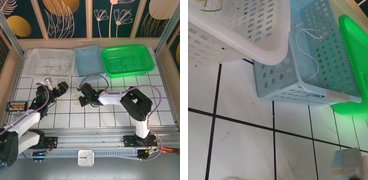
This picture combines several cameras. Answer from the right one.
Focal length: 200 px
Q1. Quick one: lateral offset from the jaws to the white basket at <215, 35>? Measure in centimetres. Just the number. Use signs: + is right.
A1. -4.3

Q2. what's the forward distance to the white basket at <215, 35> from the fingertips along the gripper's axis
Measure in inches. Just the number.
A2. 2.7

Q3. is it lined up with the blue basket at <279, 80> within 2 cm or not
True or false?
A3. false

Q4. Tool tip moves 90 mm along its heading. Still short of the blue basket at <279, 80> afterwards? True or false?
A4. true

